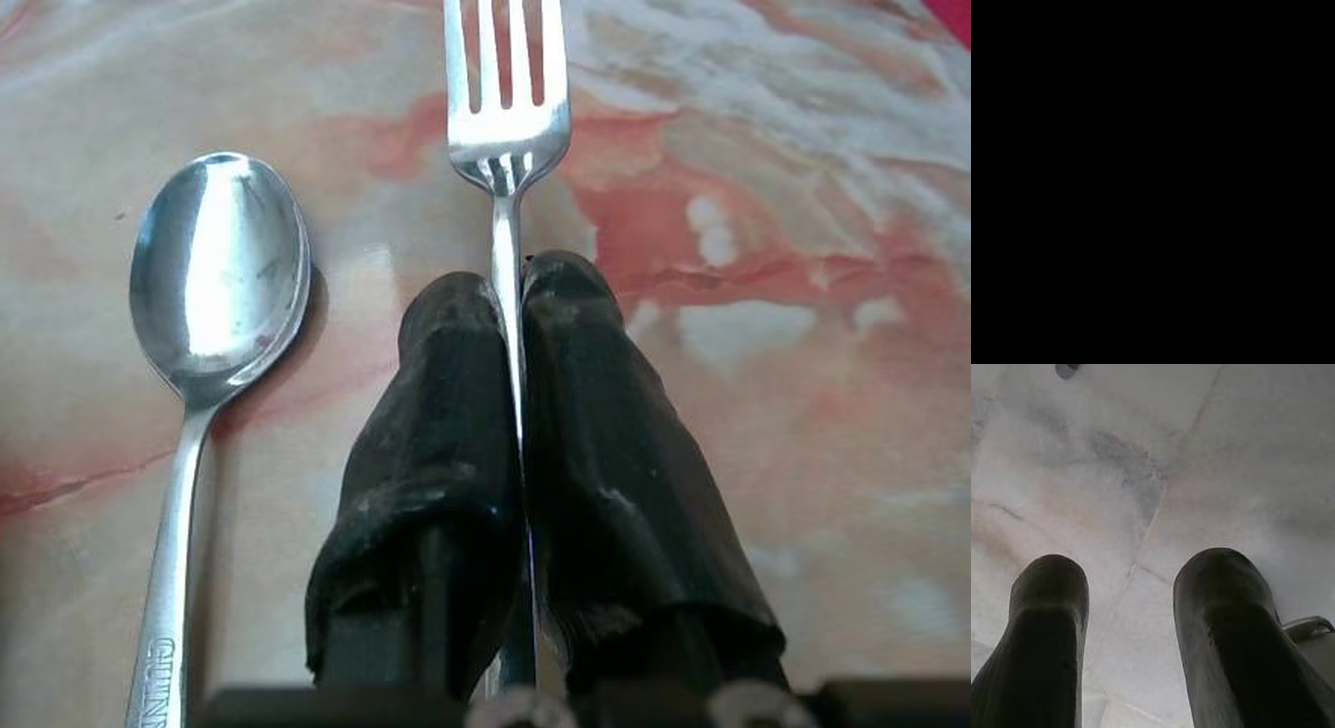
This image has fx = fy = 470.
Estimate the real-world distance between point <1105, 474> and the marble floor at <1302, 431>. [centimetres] 22.8
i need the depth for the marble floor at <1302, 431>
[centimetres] 55.0
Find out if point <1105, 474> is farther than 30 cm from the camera Yes.
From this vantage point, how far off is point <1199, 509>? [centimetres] 56.6
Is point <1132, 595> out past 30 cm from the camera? Yes.
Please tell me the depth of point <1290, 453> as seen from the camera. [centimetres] 55.3
